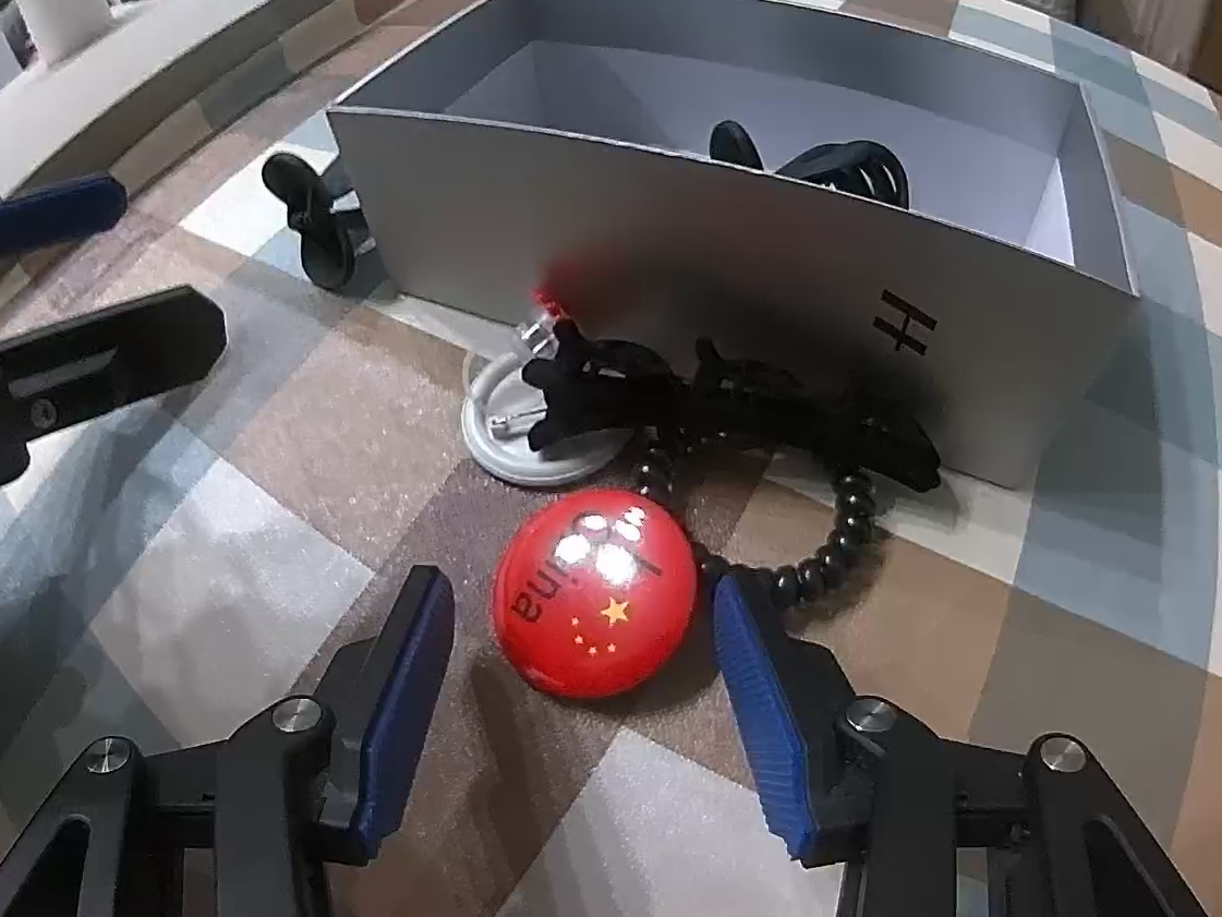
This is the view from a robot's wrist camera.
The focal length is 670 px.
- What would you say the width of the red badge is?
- approximately 39 mm
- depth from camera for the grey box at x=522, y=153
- approximately 132 mm
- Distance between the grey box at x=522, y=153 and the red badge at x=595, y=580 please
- approximately 87 mm
